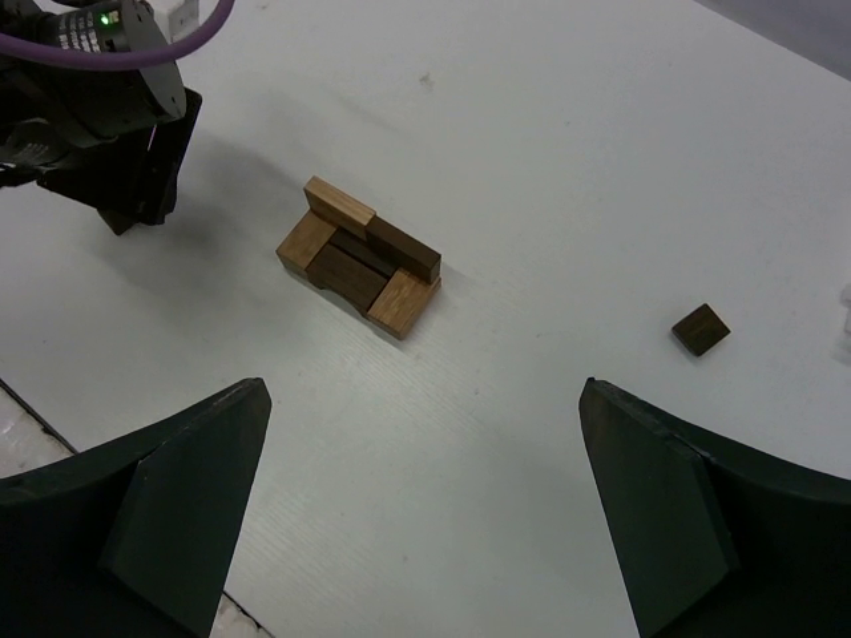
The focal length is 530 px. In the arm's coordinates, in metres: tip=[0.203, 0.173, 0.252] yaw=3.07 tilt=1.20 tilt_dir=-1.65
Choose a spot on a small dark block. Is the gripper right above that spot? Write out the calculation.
Small dark block: pixel (335, 271)
Where the gripper would land: (423, 461)
Gap right in the picture ≈ -0.066 m
Gap up in the picture ≈ 0.140 m
Picture right, in the arm's axes = (cos(yaw), sin(yaw)) = (cos(3.07), sin(3.07)) = (-0.997, 0.072)
Picture up, in the arm's axes = (-sin(yaw), cos(yaw)) = (-0.072, -0.997)
Move = gap right × picture right + gap up × picture up = -0.066 × (-0.997, 0.072) + 0.140 × (-0.072, -0.997) = (0.056, -0.144) m
New position = tip + move = (0.203, 0.173) + (0.056, -0.144) = (0.259, 0.029) m
Distance to move = √(0.056² + (-0.144)²) = 0.155 m
Lined up (within 0.02 m)? 0.155 ≥ 0.02, so no
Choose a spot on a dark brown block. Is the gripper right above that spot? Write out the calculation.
Dark brown block: pixel (701, 328)
Where the gripper would land: (423, 461)
Gap right in the picture ≈ 0.217 m
Gap up in the picture ≈ 0.097 m
Picture right, in the arm's axes = (cos(yaw), sin(yaw)) = (cos(3.07), sin(3.07)) = (-0.997, 0.072)
Picture up, in the arm's axes = (-sin(yaw), cos(yaw)) = (-0.072, -0.997)
Move = gap right × picture right + gap up × picture up = 0.217 × (-0.997, 0.072) + 0.097 × (-0.072, -0.997) = (-0.223, -0.081) m
New position = tip + move = (0.203, 0.173) + (-0.223, -0.081) = (-0.020, 0.092) m
Distance to move = √((-0.223)² + (-0.081)²) = 0.237 m
Lined up (within 0.02 m)? 0.237 ≥ 0.02, so no
